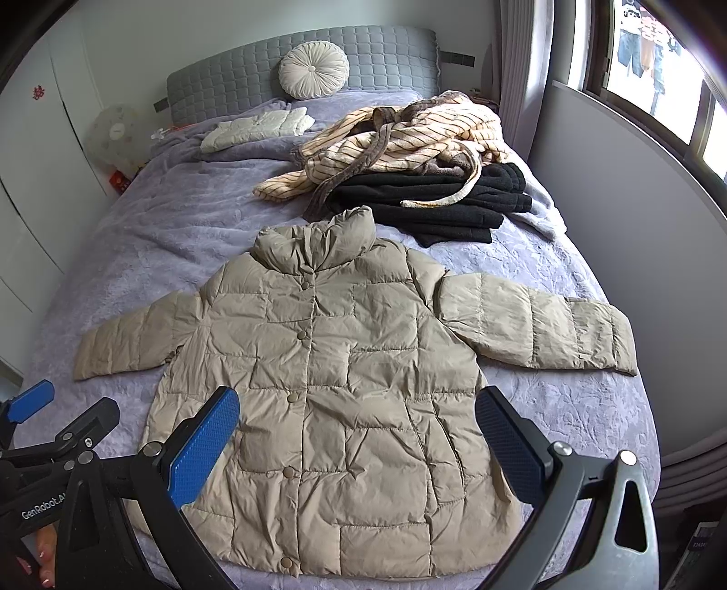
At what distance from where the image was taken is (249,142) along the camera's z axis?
0.91m

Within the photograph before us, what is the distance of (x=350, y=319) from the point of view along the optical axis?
421 mm

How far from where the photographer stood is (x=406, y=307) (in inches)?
17.07

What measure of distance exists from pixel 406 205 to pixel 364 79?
1.21m

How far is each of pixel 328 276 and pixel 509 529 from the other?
0.46 meters

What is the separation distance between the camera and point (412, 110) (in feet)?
1.70

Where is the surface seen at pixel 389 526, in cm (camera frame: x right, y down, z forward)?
(3.6, 24.3, 25.1)

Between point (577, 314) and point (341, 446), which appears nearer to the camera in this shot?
point (341, 446)

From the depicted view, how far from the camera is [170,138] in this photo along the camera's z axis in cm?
106.6

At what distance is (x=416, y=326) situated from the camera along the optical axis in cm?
41.5

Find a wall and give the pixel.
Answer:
[636, 227]

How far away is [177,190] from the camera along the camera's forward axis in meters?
0.89

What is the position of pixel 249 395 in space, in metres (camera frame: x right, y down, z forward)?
(-0.155, 0.120, 0.373)

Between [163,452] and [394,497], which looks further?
[394,497]

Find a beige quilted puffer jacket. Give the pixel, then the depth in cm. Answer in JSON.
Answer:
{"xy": [346, 377], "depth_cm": 38.5}

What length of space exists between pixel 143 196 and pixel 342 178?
105.1 cm

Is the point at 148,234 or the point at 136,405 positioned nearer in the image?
the point at 136,405

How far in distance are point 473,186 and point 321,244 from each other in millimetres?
353

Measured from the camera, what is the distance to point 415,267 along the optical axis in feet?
1.55
